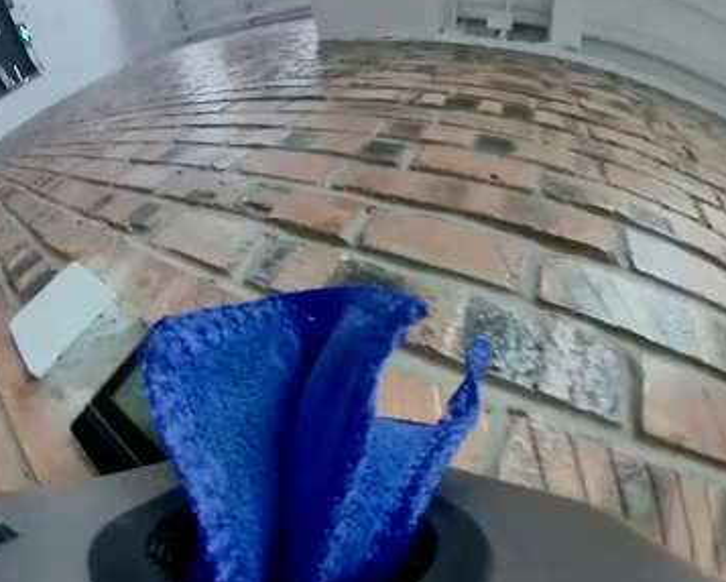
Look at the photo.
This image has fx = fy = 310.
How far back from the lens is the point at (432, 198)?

244 mm

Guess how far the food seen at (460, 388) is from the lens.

I can't tell, because I don't see any food.

